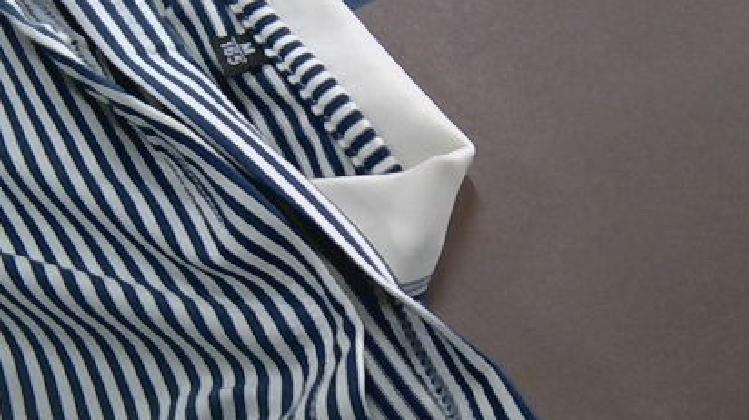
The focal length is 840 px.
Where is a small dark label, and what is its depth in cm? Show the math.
Location: (239, 55)
Opposite edges: (218, 60), (259, 46)
Apparent size = sqrt((259 - 218)^2 + (60 - 46)^2) = 43 px
True size ≈ 1.3 cm
Distance = focal length * true size / apparent size = 840 * 1.3 / 43 = 25.4 cm
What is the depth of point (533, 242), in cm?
23.4
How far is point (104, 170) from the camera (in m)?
0.243
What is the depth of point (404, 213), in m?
0.226
